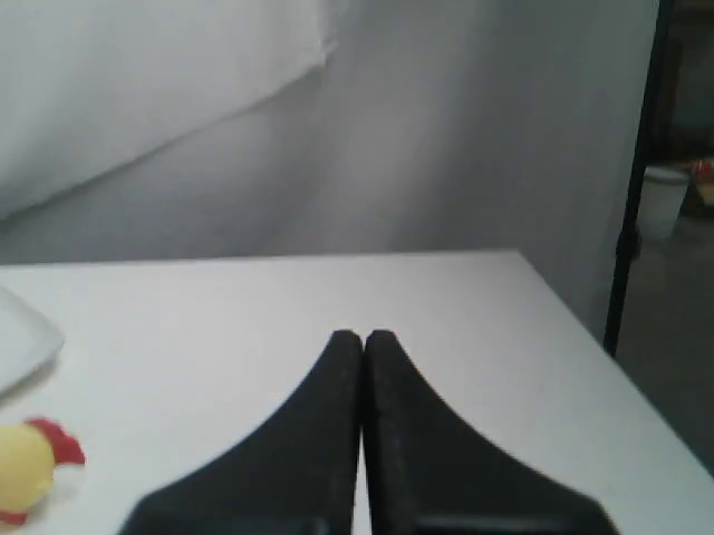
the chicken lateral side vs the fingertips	Left.
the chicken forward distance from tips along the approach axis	6.6 inches.
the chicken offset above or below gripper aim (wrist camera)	6.0 inches down.
